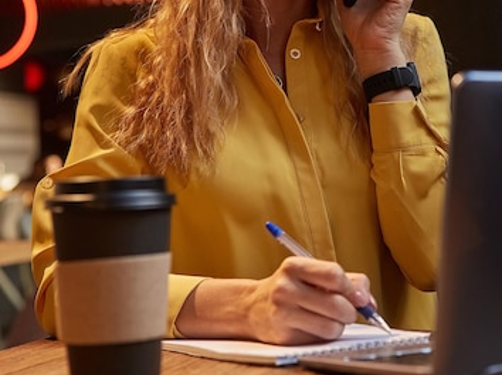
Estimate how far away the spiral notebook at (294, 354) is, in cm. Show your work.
Opposite edges: (184, 354), (429, 334)
Real span ≈ 28.9 cm
Apparent span = √((429 − 184)² + (354 − 334)²) = 246 px
Focal length ≈ 1180 px
Distance from the camera = focal length × real span ÷ apparent span = 1180 × 28.9 ÷ 246 = 138.6 cm
